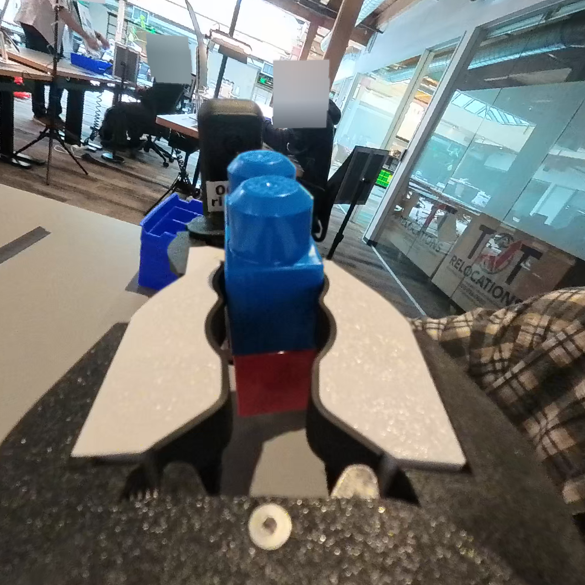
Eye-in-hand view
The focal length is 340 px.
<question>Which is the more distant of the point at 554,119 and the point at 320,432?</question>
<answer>point at 554,119</answer>
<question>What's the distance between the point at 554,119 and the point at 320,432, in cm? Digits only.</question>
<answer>319</answer>
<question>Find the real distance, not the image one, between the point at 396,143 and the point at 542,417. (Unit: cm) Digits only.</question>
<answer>515</answer>
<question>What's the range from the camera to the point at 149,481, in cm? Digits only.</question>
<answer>6</answer>
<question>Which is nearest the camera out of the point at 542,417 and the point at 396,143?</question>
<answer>point at 542,417</answer>
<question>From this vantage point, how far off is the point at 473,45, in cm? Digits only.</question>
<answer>352</answer>
